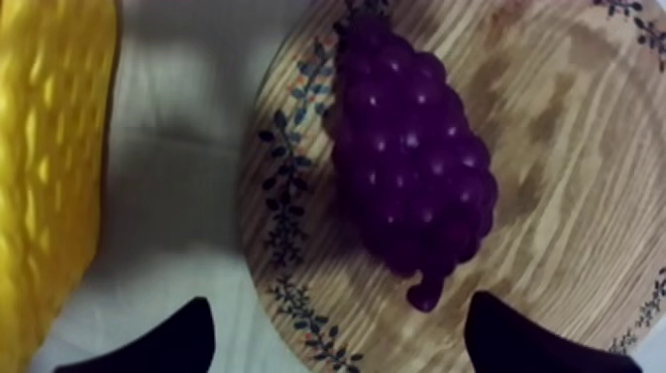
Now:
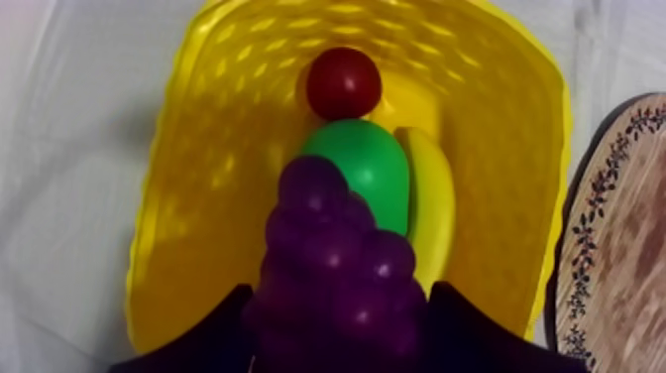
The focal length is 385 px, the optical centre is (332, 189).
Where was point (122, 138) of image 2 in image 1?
out of view
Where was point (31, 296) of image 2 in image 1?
out of view
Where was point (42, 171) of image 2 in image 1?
out of view
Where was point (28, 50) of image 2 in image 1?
out of view
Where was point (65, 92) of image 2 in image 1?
out of view
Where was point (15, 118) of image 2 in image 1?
out of view
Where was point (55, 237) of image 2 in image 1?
out of view
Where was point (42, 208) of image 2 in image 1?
out of view
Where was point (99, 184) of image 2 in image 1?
out of view
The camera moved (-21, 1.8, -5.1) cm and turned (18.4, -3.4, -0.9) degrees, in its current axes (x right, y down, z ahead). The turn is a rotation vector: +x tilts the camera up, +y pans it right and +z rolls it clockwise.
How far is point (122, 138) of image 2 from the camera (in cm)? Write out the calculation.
Same point in image 1: out of view, so can't triangulate
Depth by eye ≈ 29.6 cm
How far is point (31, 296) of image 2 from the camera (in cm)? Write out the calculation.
Same point in image 1: out of view, so can't triangulate
Depth by eye ≈ 29.9 cm
